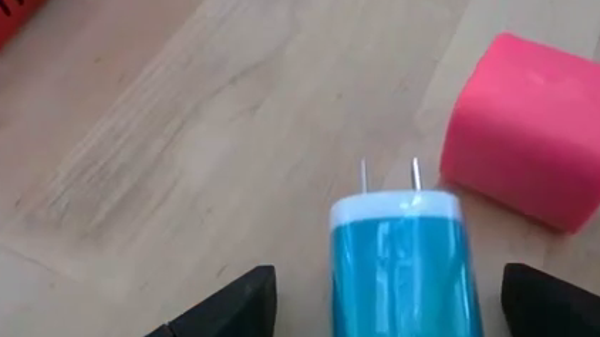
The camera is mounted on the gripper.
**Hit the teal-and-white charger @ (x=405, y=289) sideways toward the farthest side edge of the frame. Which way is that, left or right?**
left

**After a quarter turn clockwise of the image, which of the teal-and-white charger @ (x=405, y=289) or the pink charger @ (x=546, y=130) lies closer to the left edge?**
the teal-and-white charger

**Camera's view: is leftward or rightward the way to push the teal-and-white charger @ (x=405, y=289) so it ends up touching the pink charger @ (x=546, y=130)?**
rightward

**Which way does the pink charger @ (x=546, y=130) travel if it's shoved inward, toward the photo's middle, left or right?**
left

